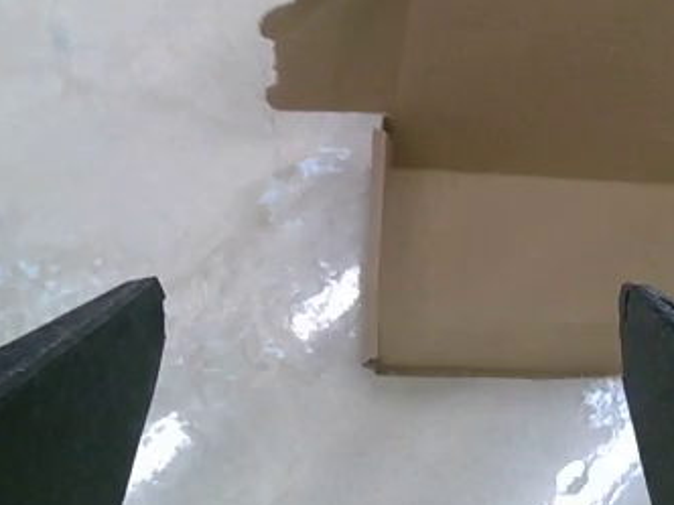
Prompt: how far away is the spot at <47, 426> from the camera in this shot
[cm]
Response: 10.9 cm

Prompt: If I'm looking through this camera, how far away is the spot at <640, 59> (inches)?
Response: 9.9 in

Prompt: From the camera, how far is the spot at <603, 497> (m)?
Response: 0.333 m

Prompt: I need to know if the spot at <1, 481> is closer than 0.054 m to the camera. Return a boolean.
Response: false

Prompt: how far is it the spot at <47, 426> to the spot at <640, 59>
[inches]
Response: 8.6 in

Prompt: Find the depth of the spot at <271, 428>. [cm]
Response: 33.9 cm

